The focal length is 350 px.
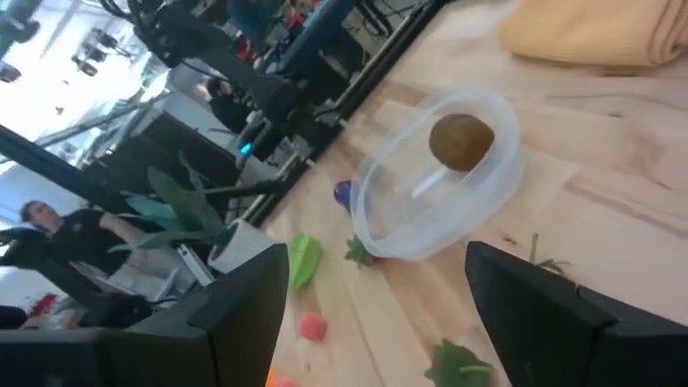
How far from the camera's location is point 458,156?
0.299 m

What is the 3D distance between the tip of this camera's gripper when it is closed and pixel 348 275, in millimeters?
295

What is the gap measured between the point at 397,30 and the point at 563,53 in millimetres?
521

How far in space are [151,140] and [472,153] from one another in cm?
457.3

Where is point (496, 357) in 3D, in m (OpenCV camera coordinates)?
(0.094, 0.101, 0.218)

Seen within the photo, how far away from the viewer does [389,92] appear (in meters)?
0.639

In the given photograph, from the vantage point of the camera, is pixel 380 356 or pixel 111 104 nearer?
pixel 380 356

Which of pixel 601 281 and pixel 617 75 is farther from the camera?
pixel 617 75

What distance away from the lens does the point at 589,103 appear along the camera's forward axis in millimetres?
277

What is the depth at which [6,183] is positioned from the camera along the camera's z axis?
2.624 meters

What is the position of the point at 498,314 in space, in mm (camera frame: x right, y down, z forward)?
(38, 30, 87)

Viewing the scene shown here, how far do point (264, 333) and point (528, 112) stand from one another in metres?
0.327

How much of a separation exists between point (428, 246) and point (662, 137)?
165 millimetres

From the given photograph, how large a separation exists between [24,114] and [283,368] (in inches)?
182.34

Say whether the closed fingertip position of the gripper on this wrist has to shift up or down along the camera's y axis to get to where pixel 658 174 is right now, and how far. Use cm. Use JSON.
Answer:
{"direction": "up", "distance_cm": 3.1}

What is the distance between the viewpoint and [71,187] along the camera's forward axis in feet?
2.109

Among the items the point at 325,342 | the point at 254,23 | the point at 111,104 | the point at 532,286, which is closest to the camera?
the point at 532,286

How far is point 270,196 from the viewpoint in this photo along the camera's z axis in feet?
2.517

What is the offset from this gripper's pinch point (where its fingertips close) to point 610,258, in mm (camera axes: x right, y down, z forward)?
(143, 18, 92)

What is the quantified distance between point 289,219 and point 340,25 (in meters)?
0.735

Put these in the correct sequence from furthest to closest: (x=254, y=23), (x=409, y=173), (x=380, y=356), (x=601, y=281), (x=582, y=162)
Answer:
(x=254, y=23) > (x=409, y=173) > (x=380, y=356) > (x=582, y=162) > (x=601, y=281)

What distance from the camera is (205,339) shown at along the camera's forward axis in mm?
57

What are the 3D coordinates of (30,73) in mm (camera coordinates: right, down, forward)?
(-3149, -1225, 3461)

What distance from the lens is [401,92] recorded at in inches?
23.52

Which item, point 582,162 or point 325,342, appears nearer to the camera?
point 582,162

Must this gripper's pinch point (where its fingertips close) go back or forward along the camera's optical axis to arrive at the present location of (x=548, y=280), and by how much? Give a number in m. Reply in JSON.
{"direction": "back", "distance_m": 0.032}

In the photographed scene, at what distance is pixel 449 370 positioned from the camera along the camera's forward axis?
20.4cm
